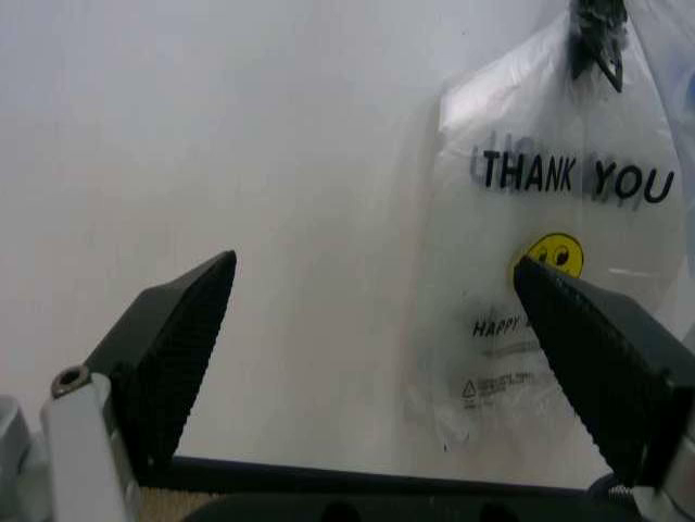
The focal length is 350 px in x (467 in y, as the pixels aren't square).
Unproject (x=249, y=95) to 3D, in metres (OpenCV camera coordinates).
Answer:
(-0.120, -0.158, 0.440)

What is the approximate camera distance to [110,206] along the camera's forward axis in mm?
478

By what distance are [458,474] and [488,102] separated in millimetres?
444

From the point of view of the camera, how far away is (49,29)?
1.394ft

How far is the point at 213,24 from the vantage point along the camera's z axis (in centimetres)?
42.1

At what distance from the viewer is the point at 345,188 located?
1.537 ft

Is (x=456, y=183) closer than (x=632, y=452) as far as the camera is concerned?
No

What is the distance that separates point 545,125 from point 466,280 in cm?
15.8

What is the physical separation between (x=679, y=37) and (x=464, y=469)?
0.523 metres

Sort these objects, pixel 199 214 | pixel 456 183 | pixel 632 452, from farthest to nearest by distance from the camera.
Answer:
pixel 199 214 → pixel 456 183 → pixel 632 452

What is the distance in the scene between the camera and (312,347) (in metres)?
0.527

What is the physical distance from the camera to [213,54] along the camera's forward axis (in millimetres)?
429

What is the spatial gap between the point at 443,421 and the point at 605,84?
1.148 ft

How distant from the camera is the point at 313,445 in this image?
1.873 ft

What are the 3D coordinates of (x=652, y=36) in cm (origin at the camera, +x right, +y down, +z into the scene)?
(36.1, -20.1, 41.3)

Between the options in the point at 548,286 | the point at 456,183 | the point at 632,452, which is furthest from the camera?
the point at 456,183

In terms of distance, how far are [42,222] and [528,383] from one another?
67.8cm

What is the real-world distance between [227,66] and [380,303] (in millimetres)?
308

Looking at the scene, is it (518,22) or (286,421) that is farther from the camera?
(286,421)

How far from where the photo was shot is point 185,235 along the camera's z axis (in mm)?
486

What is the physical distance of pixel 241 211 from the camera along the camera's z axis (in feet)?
1.564

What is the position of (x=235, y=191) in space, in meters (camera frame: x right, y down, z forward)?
(-0.147, -0.072, 0.471)

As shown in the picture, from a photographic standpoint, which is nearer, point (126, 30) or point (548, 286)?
point (548, 286)
